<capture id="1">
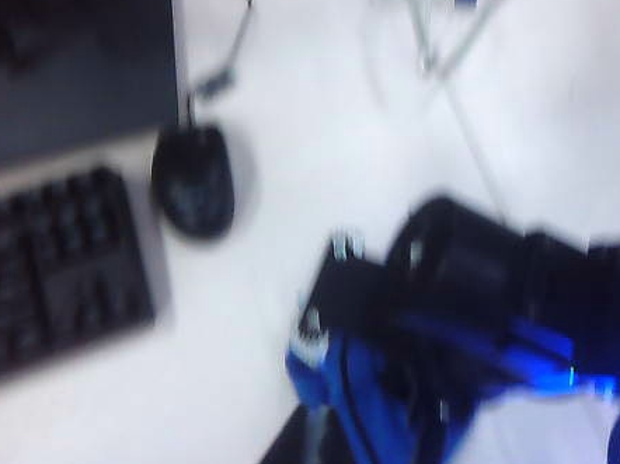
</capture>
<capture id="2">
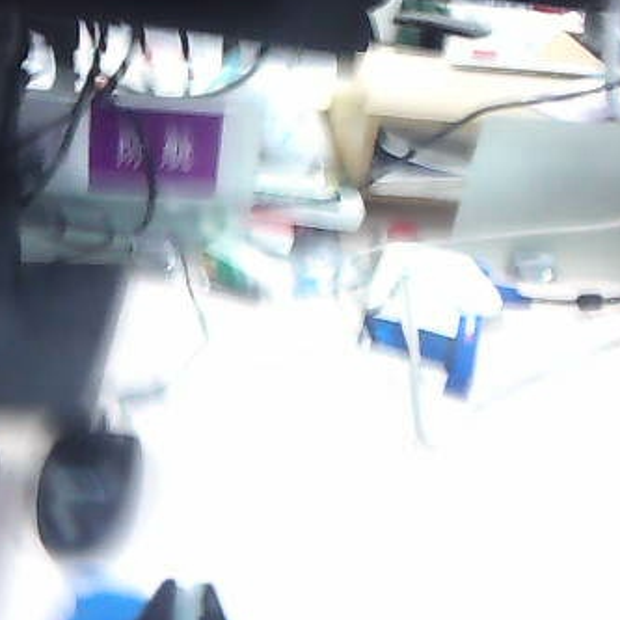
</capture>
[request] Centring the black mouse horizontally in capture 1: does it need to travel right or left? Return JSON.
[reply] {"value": "right"}
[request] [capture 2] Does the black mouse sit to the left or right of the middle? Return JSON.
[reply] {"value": "left"}
